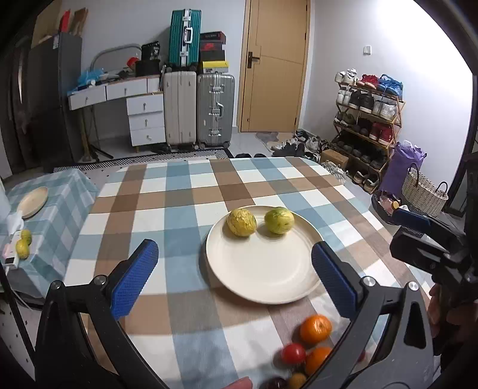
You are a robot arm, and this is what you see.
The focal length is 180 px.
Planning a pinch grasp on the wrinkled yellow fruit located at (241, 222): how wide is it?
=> Around 0.044 m across.
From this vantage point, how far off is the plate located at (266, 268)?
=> The depth is 0.267 m.
